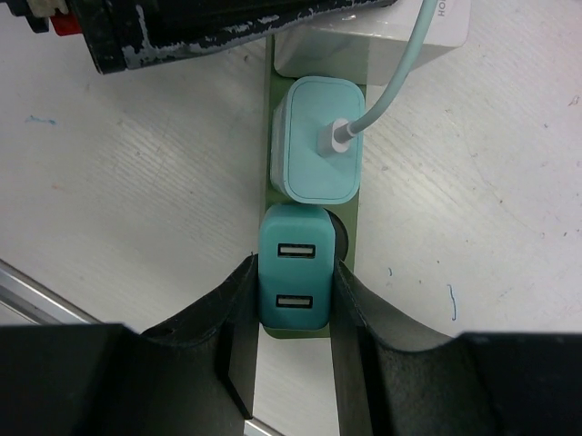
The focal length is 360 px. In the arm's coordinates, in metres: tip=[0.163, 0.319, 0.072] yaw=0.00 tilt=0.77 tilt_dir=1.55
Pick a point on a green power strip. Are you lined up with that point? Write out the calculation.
Green power strip: pixel (277, 85)
Spot straight below the gripper: (294, 266)
Offset right in the picture ≈ -0.007 m
Offset up in the picture ≈ 0.077 m
Picture right, in the arm's axes = (cos(yaw), sin(yaw)) = (cos(0.00), sin(0.00)) = (1.000, 0.000)
Picture up, in the arm's axes = (-sin(yaw), cos(yaw)) = (0.000, 1.000)
Move = offset right * picture right + offset up * picture up = -0.007 * (1.000, 0.000) + 0.077 * (0.000, 1.000) = (-0.007, 0.077) m
New position = tip + move = (0.163, 0.319) + (-0.007, 0.077) = (0.156, 0.396) m
Length of the move = sqrt((-0.007)^2 + 0.077^2) = 0.077 m
Lined up (within 0.02 m)? 0.077 >= 0.02, so no
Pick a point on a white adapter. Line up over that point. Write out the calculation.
White adapter: pixel (352, 45)
Spot straight below the gripper: (294, 266)
Offset right in the picture ≈ 0.019 m
Offset up in the picture ≈ 0.079 m
Picture right, in the arm's axes = (cos(yaw), sin(yaw)) = (cos(0.00), sin(0.00)) = (1.000, 0.000)
Picture up, in the arm's axes = (-sin(yaw), cos(yaw)) = (0.000, 1.000)
Move = offset right * picture right + offset up * picture up = 0.019 * (1.000, 0.000) + 0.079 * (0.000, 1.000) = (0.019, 0.079) m
New position = tip + move = (0.163, 0.319) + (0.019, 0.079) = (0.182, 0.398) m
Length of the move = sqrt(0.019^2 + 0.079^2) = 0.081 m
Lined up before the move (within 0.02 m)? 0.081 >= 0.02, so no
